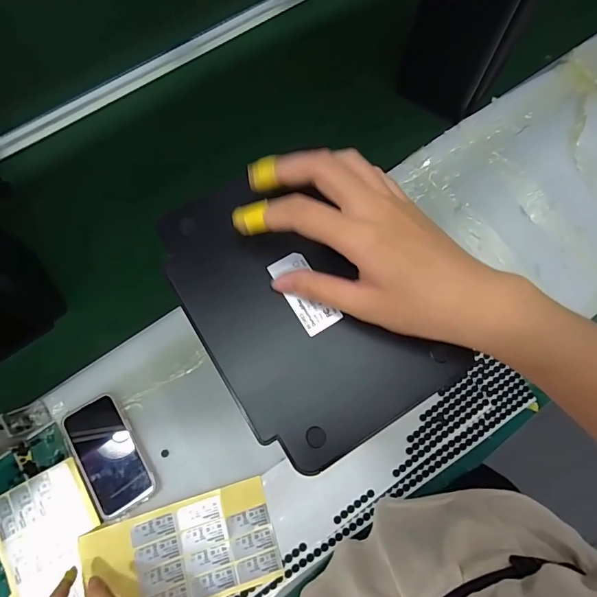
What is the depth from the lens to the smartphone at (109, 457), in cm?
55.4
